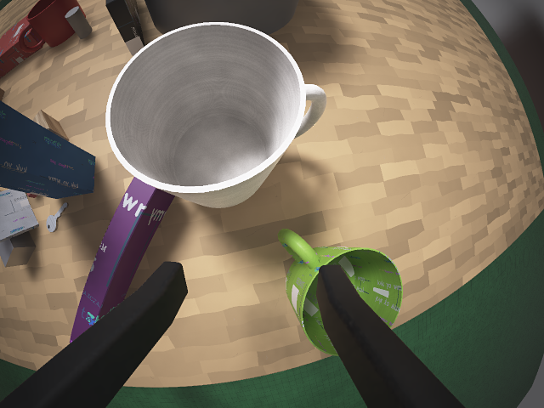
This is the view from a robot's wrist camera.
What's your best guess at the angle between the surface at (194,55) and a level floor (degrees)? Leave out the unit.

89

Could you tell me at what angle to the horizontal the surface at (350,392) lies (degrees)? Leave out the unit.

0

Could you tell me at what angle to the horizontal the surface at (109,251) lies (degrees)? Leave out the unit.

0

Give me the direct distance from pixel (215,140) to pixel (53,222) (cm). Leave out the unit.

20.3

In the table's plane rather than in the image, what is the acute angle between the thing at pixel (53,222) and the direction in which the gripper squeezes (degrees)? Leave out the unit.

50

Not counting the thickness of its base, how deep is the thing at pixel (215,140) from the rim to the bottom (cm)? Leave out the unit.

10.9

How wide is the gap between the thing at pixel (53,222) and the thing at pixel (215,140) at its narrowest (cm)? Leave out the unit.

13.0

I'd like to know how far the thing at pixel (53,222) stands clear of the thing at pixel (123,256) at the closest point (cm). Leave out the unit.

8.6

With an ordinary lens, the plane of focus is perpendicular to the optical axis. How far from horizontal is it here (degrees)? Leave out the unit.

10

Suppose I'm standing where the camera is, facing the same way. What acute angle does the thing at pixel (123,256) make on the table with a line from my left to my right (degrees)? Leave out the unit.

61

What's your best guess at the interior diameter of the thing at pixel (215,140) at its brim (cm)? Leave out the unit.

9.3

